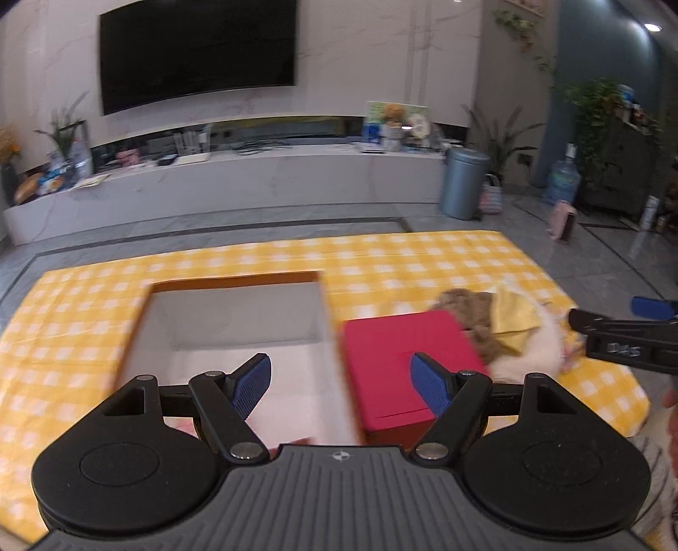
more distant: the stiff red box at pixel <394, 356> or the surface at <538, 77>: The surface at <538, 77>.
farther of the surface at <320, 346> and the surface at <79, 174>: The surface at <79, 174>.
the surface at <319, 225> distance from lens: 154 centimetres.
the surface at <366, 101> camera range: 164 centimetres.
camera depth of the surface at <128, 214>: 152 centimetres.
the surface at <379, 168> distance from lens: 167 centimetres.
